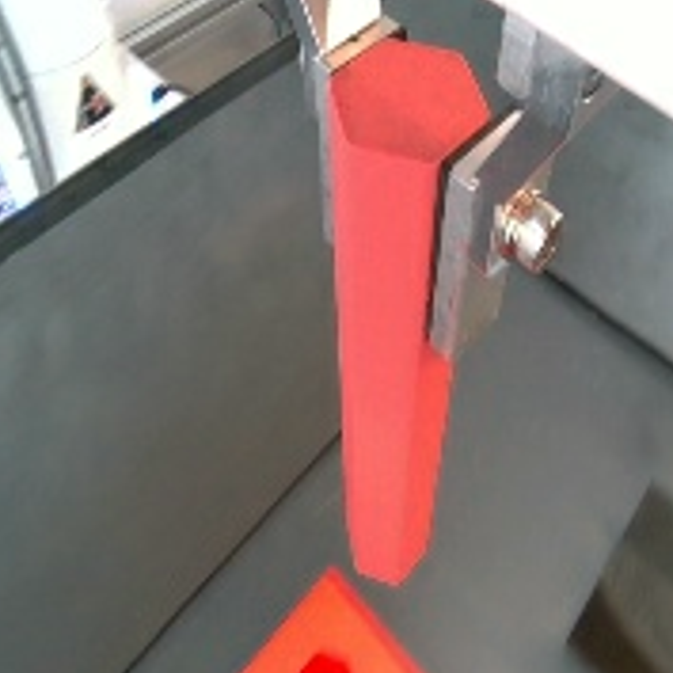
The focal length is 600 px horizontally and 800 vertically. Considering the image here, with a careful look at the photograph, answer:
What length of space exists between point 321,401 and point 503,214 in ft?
1.223

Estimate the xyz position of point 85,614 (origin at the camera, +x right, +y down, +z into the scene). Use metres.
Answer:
(-0.163, 0.135, 0.385)

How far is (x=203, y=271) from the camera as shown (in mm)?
434

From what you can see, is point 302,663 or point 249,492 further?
point 249,492

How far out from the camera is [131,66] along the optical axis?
771mm

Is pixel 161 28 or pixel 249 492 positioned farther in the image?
pixel 161 28

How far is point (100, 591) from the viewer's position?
390mm

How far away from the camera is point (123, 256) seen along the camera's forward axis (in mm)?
408

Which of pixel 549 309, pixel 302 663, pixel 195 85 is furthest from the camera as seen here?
pixel 195 85

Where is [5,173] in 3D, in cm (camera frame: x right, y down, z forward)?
(-30.8, -11.4, 57.8)

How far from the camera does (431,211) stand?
126mm

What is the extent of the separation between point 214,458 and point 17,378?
0.432ft

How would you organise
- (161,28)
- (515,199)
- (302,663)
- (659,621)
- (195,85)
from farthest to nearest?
(195,85) > (161,28) > (659,621) > (302,663) > (515,199)

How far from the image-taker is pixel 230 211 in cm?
44.6

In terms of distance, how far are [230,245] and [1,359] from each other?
0.158 metres

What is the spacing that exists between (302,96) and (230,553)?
0.268 m

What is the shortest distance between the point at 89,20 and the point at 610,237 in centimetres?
47.5

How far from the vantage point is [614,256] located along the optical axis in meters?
0.536

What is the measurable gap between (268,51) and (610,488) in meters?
0.369

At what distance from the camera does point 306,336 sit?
0.473m

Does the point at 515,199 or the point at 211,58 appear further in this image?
the point at 211,58

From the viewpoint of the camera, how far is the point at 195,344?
16.88 inches

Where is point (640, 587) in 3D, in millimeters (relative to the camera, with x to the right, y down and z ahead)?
(218, 135, 406)
